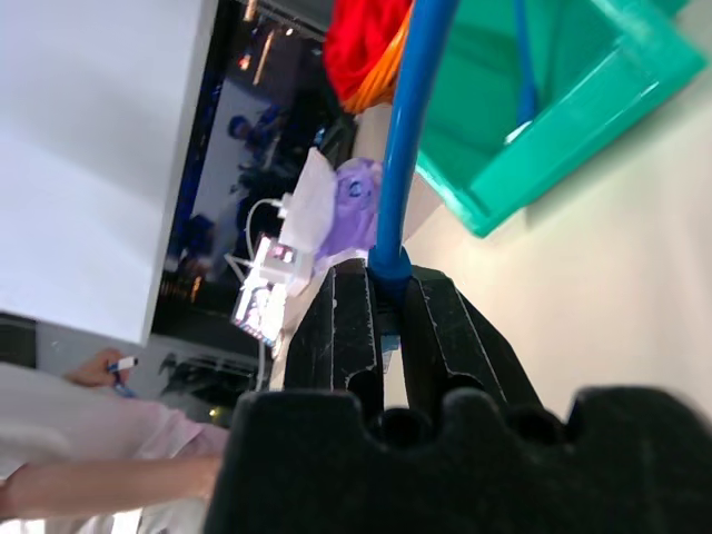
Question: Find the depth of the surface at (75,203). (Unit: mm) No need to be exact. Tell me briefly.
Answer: The camera is 895 mm from the surface at (75,203).

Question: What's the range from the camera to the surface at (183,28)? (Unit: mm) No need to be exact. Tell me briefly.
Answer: About 748 mm.

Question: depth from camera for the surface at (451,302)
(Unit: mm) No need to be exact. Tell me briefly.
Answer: I'd say 82 mm.

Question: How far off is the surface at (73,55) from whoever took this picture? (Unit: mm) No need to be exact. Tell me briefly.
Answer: The camera is 740 mm from the surface at (73,55).

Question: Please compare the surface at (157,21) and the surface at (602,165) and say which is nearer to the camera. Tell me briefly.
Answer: The surface at (602,165).

